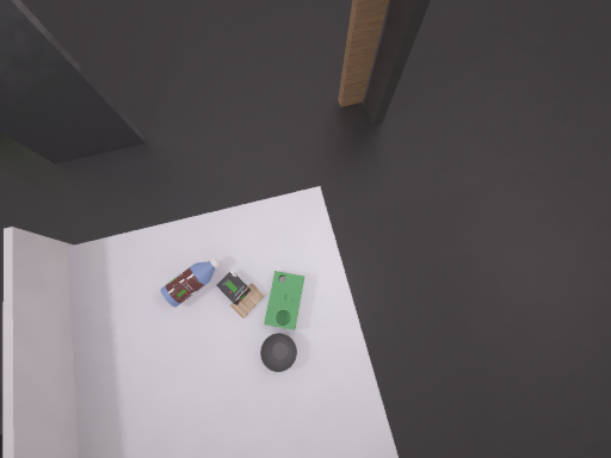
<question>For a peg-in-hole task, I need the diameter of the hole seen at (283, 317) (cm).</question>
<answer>3.8</answer>
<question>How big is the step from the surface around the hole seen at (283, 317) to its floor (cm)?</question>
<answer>2.4</answer>
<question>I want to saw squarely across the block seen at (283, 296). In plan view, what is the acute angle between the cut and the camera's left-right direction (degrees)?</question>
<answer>11</answer>
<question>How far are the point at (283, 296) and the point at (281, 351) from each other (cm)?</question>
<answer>14.1</answer>
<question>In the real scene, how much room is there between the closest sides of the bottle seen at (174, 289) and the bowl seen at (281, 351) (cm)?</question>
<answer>21.1</answer>
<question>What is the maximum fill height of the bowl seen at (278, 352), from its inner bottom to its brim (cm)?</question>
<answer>3.0</answer>
